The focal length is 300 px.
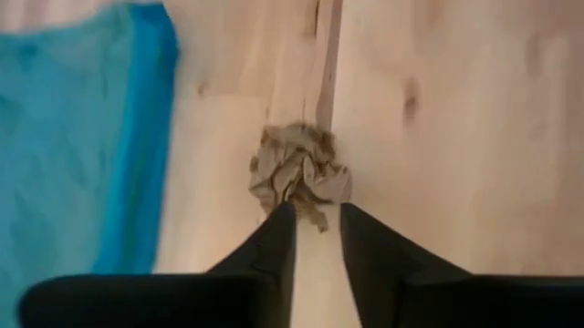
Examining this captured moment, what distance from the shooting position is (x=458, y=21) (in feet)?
0.618

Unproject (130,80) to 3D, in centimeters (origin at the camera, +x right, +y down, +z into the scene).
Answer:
(-11.1, -5.9, 19.8)

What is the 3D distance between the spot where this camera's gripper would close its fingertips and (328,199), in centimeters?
7.0

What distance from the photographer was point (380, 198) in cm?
18.8

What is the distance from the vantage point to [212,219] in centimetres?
21.3

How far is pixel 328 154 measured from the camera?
18.7cm

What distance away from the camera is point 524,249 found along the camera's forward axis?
16.7 cm

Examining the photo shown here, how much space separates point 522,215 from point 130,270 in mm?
256

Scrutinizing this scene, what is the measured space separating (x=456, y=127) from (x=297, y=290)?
0.478 ft

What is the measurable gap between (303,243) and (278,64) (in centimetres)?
12.9

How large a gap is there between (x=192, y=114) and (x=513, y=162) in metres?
0.217

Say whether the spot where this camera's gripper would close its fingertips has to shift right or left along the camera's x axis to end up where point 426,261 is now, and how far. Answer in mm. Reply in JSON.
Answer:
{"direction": "right", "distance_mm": 19}

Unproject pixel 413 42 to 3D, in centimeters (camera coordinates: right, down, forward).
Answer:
(7.9, -8.3, 19.4)

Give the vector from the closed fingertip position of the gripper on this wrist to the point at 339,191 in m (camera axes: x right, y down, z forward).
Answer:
(0.018, -0.004, 0.071)

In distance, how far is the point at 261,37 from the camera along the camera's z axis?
0.222 metres

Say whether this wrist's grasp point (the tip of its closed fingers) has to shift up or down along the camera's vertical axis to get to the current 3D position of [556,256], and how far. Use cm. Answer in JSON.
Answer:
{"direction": "down", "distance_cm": 3.1}

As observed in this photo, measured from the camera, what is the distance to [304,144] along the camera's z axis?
17.4 cm

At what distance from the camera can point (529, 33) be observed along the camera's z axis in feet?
0.583

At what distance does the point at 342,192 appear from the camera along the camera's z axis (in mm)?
184

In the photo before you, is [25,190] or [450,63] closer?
[450,63]

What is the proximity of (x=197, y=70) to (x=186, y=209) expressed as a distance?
0.352 ft

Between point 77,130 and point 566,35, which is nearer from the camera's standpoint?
point 566,35

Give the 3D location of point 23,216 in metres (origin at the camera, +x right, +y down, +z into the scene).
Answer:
(-0.204, 0.037, 0.220)

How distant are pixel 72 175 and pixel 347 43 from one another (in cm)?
21.7
